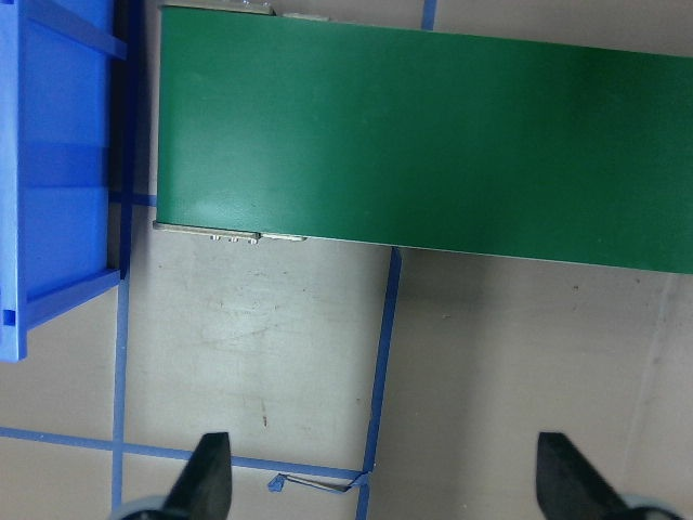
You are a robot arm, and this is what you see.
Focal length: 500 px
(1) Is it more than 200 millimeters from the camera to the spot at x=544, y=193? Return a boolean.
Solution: True
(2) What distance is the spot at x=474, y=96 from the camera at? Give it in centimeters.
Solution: 34.9 centimeters
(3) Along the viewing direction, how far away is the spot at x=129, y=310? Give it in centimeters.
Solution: 45.4 centimeters
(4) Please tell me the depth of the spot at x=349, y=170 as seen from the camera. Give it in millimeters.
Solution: 360 millimeters
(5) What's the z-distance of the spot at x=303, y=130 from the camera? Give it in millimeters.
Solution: 356 millimeters
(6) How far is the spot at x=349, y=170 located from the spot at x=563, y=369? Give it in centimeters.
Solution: 27.0 centimeters
